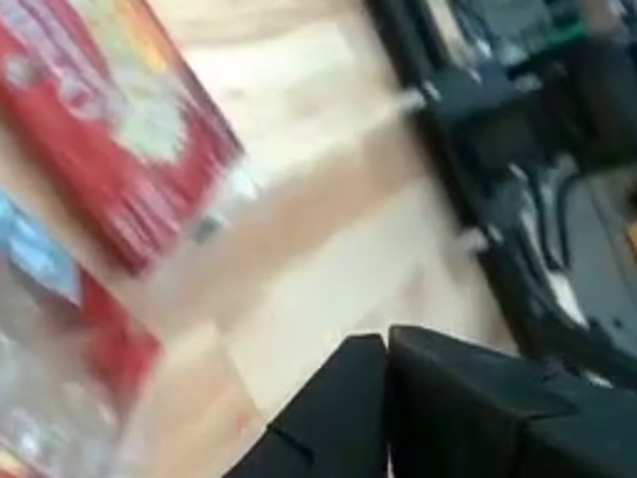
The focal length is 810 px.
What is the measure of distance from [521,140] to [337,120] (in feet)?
0.486

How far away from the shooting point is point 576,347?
0.605 meters

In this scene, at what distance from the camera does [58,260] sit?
27.0 centimetres

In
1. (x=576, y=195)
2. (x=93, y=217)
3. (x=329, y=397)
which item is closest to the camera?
(x=329, y=397)

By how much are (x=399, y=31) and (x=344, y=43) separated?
6.3cm

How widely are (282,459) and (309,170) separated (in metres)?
0.403

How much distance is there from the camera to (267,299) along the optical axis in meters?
0.398

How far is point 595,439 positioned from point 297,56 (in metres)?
0.463

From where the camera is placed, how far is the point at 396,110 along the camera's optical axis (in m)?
0.601

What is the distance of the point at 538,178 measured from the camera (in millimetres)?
584

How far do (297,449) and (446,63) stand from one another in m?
0.582

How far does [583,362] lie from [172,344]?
1.232 feet

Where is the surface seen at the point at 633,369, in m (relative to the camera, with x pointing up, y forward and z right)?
(-0.095, 0.592, 0.230)

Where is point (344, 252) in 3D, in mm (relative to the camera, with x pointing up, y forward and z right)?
(-8, 468, 15)

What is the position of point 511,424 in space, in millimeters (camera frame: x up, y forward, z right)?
(-14, 63, 15)

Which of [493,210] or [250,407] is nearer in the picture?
[250,407]

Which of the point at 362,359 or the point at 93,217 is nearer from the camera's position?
the point at 362,359

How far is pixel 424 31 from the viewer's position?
62.8 centimetres

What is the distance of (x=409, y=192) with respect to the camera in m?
0.566

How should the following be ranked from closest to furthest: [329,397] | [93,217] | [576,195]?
[329,397], [93,217], [576,195]

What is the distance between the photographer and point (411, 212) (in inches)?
21.98

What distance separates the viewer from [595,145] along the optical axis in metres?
0.564

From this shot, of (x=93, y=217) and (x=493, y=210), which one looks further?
(x=493, y=210)
